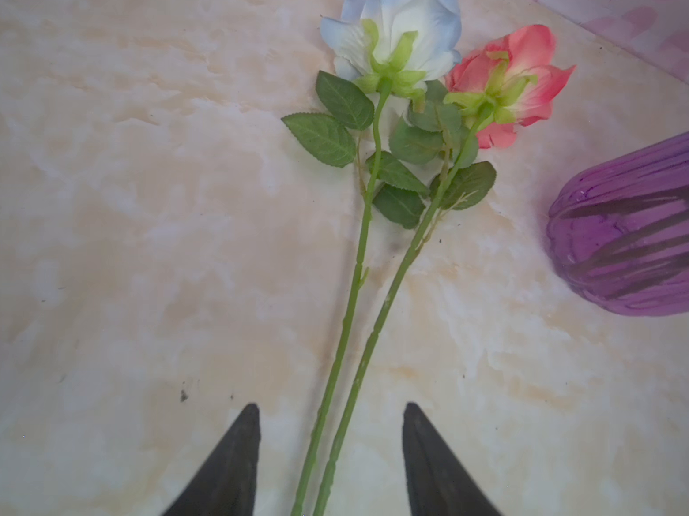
[request] If you cut the photo vertically between the purple vase at <660, 234> and the coral rose at <517, 74>, would the coral rose at <517, 74> be on the right-hand piece?
[reply] no
[request] To push the purple vase at <660, 234> away from the coral rose at <517, 74>, which side of the purple vase at <660, 234> does my hand go on, left or right, from the camera's view?
[reply] left
